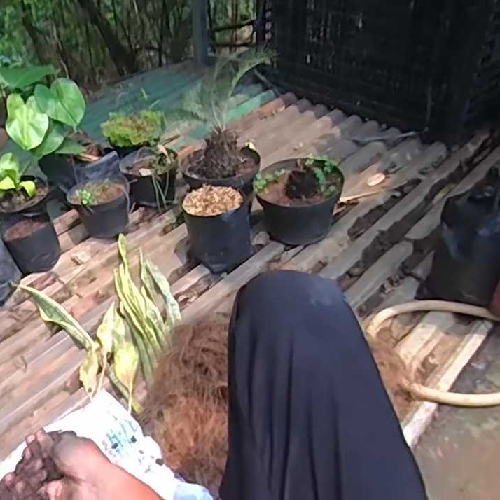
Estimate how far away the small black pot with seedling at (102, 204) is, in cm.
141.1
